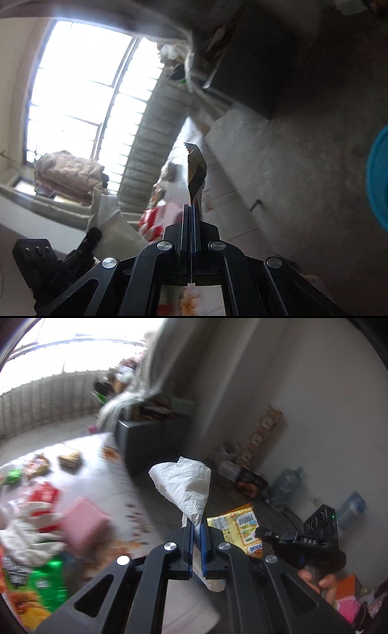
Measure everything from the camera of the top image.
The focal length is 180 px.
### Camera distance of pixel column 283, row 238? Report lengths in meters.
Approximately 0.611 m.

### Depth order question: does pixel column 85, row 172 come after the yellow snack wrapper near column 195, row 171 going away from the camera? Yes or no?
yes

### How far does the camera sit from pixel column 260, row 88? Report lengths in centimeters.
That's 83.2 cm.

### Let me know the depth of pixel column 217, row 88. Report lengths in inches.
The camera is 30.8 in from pixel column 217, row 88.

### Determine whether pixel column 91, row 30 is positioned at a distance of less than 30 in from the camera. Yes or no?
no

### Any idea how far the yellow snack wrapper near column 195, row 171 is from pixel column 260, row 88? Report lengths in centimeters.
About 86.6 cm.

